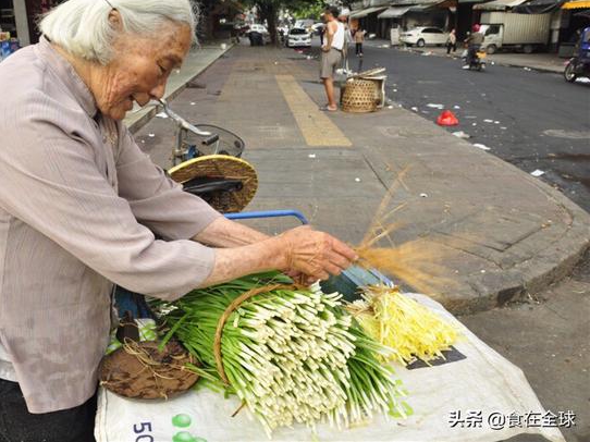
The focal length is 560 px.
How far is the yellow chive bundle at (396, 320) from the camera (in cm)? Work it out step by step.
Edge pixels: (364, 287), (443, 358)
Actual size: about 33.0 cm
Size in pixels = sqrt((443 - 364)^2 + (358 - 287)^2) = 106 px
Depth = focal length * actual size / size in pixels = 560 * 33.0 / 106 = 174.3 cm
